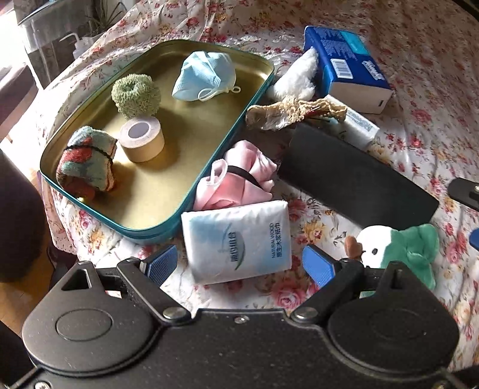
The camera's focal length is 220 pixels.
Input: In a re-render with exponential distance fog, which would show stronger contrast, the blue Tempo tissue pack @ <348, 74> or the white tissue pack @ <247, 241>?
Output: The white tissue pack.
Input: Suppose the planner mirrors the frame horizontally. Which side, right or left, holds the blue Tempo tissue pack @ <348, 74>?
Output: Left.
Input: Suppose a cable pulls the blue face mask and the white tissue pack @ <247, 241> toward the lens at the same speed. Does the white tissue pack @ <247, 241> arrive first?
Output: Yes.
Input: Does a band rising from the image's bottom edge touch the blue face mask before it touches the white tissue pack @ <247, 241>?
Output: No.
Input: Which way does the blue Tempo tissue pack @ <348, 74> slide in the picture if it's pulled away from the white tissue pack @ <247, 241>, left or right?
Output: Right.
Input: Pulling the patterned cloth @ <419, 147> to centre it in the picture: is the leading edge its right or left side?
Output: Left.
